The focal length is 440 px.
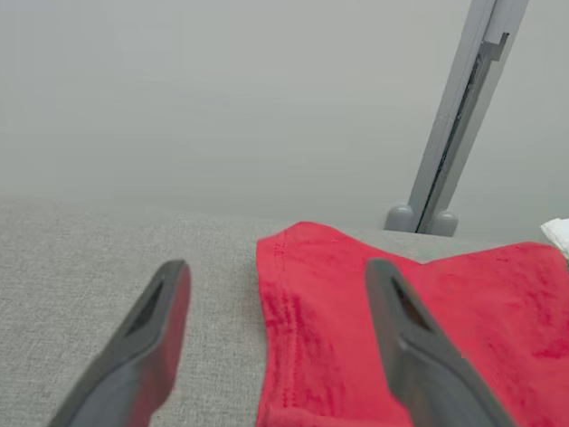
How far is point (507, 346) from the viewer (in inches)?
9.31

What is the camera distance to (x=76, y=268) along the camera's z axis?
27.4cm

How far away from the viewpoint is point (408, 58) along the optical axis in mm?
606

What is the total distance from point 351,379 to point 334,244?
11.1 cm

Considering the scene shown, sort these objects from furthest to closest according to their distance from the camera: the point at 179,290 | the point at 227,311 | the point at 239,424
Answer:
1. the point at 227,311
2. the point at 239,424
3. the point at 179,290

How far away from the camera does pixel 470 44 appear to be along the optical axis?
23.57 inches

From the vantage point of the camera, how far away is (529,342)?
24.5 centimetres

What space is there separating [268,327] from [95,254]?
0.445 feet

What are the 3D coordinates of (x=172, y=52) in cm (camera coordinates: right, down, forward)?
(-14.9, -21.5, 60.2)

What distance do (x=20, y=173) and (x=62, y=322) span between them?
1.810 feet

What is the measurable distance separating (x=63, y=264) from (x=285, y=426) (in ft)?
0.621

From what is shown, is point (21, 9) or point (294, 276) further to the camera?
point (21, 9)

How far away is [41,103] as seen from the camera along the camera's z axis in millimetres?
633

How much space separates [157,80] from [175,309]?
586 mm

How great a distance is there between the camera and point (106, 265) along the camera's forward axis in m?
0.281

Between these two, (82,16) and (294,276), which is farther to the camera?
(82,16)

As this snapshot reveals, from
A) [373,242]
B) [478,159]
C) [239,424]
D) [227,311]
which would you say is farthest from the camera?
[478,159]

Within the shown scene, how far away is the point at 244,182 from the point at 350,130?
17.9cm

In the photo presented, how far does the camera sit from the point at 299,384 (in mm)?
200

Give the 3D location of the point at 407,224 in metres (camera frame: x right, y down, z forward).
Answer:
(0.203, 0.019, 0.724)

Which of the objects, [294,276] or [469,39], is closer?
[294,276]

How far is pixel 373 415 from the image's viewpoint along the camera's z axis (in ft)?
0.595

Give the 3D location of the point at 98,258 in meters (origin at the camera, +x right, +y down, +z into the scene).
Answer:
(-0.122, 0.030, 0.288)
